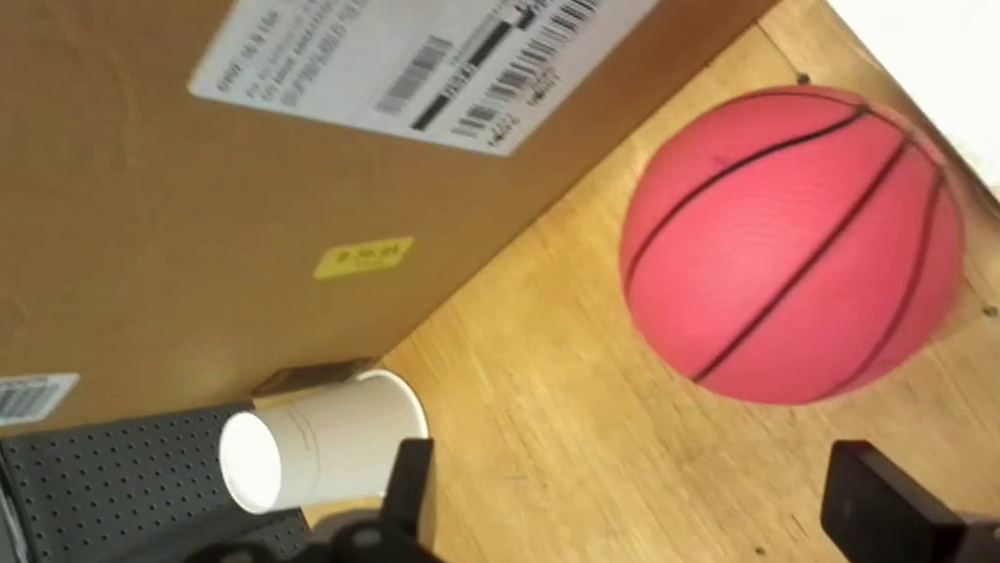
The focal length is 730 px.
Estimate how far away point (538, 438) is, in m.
0.433
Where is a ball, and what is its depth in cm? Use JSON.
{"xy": [791, 240], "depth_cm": 22.0}
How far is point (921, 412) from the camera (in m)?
0.309
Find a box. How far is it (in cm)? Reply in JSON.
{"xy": [144, 242], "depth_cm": 26.2}
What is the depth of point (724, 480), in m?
0.364
